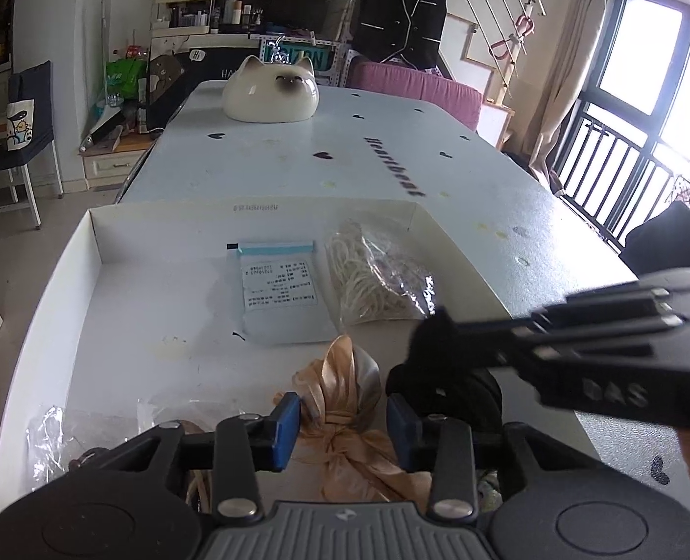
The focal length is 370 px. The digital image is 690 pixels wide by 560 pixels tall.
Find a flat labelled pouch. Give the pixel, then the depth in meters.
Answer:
(279,293), 0.250 meters

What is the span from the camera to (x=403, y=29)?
157.5 cm

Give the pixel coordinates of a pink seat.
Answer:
[414,90]

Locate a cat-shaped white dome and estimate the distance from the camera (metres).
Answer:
(273, 90), 0.560 metres

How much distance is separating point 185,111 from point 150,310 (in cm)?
54.7

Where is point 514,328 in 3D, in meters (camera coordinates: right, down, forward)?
(0.071, 0.019, 0.141)

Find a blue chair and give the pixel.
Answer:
(15,157)

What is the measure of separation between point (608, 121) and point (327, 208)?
2.964m

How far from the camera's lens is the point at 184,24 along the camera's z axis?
1.442 meters

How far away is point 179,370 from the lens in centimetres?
19.5

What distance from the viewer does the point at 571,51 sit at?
2059 millimetres

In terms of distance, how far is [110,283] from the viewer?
0.236m

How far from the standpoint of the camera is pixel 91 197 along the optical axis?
1667 millimetres

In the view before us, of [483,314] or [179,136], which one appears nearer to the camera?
[483,314]

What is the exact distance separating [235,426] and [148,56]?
2.184 meters

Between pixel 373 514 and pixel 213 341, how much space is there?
0.606 feet

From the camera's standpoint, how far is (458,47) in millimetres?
1737

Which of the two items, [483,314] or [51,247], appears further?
[51,247]

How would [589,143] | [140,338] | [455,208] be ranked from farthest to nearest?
[589,143], [455,208], [140,338]

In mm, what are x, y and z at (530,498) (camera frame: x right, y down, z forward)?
(36, 41, 54)

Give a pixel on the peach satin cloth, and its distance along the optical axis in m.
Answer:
(345, 391), 0.159 m

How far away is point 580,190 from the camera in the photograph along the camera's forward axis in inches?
96.57

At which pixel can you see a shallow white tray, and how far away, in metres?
(96, 233), 0.234 metres
